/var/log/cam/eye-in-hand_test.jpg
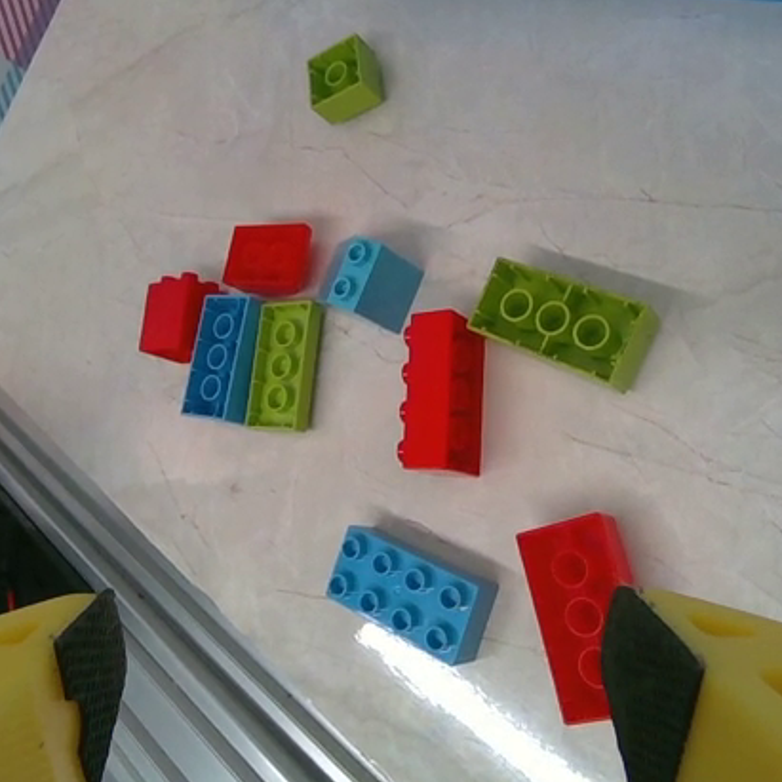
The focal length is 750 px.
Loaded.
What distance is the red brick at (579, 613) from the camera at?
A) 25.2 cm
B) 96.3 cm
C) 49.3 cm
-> A) 25.2 cm
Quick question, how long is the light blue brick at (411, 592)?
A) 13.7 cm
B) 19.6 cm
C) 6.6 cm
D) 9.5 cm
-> C) 6.6 cm
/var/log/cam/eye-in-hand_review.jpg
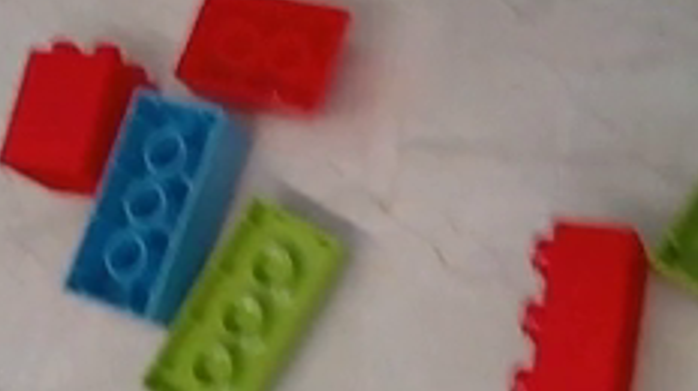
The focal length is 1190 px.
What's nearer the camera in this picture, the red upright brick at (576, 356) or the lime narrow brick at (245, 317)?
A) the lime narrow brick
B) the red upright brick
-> B) the red upright brick
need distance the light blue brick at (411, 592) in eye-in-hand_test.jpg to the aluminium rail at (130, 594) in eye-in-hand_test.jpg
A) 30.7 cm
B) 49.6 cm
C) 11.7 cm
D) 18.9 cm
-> D) 18.9 cm
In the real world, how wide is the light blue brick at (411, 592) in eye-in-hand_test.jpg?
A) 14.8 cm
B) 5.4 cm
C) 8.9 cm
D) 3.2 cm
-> D) 3.2 cm
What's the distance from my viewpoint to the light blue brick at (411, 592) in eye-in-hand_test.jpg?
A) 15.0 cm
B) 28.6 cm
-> B) 28.6 cm
